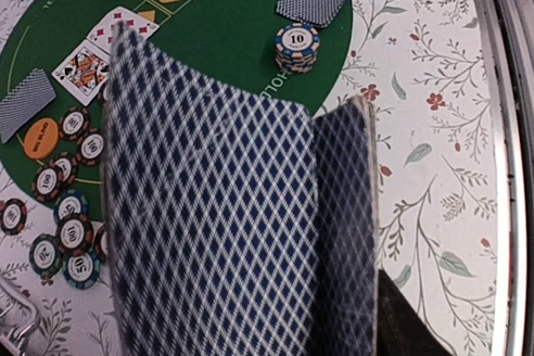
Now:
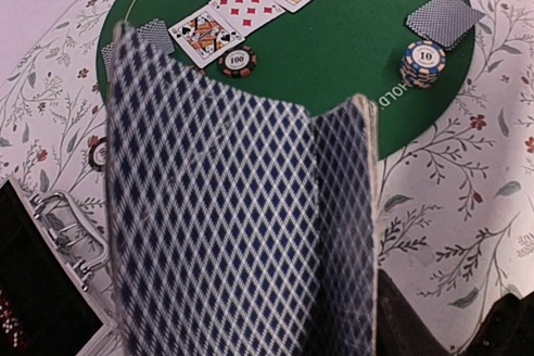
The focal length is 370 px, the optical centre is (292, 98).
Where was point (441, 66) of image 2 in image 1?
[315, 45]
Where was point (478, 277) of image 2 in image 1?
[406, 253]
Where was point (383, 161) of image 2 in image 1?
hidden
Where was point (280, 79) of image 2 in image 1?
hidden
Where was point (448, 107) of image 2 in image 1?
[335, 85]
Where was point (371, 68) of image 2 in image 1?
[247, 65]
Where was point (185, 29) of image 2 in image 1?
[67, 70]
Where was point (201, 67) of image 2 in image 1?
[87, 103]
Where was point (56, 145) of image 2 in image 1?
out of view
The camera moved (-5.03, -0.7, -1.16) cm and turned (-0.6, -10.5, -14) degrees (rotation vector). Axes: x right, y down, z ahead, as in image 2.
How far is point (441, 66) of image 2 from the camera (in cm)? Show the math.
In image 1: (315, 45)
Lens distortion: too large to triangulate
Depth by eye: about 33.2 cm
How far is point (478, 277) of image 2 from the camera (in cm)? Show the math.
In image 1: (406, 253)
Lens distortion: too large to triangulate
Depth by eye: about 25.4 cm
